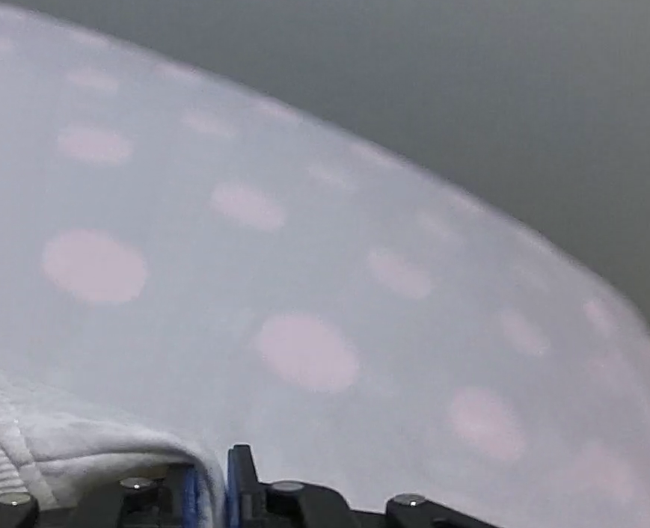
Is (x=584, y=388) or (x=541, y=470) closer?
(x=541, y=470)

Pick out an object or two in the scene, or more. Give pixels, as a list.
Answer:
- sweatshirt (48, 436)

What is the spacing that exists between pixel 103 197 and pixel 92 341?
0.146 m

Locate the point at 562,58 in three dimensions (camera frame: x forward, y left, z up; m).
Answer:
(1.546, -0.768, 0.646)

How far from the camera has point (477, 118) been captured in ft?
5.350

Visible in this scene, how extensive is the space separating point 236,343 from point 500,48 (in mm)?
1539

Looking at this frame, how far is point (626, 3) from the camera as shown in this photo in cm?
145.3

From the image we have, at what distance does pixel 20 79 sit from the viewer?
0.478 m

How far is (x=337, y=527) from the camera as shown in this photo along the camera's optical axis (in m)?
0.080

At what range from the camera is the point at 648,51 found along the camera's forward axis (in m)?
1.518

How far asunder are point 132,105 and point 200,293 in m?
0.300

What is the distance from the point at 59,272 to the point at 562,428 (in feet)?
1.265

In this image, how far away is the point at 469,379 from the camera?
39.3 cm

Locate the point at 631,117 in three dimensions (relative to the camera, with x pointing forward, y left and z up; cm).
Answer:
(161.8, -105.2, 50.8)

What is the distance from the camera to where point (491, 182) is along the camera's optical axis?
5.630 feet

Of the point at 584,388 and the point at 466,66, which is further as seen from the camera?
the point at 466,66

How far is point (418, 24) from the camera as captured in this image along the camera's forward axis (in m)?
1.510

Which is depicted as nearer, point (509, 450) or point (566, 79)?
point (509, 450)
